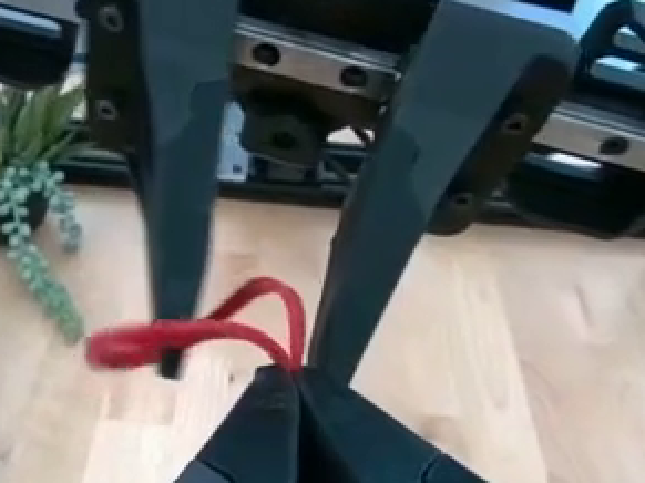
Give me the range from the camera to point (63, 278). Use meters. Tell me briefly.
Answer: Point (63, 278) lies at roughly 0.517 m from the camera.
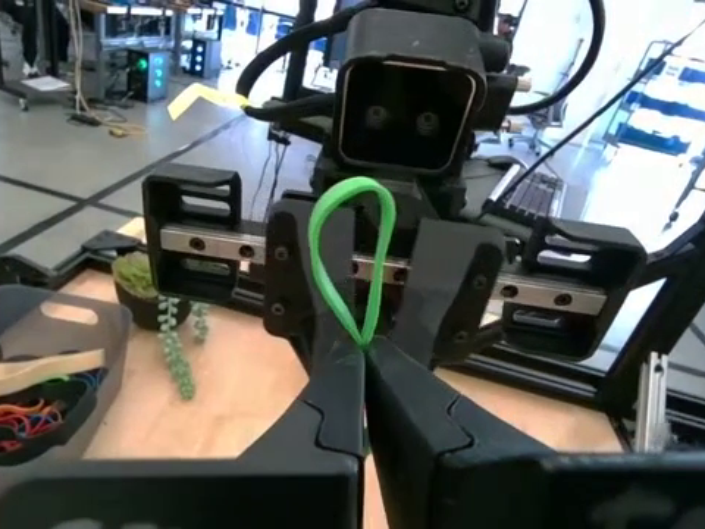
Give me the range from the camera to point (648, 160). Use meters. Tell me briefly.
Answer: Point (648, 160) lies at roughly 4.677 m from the camera.
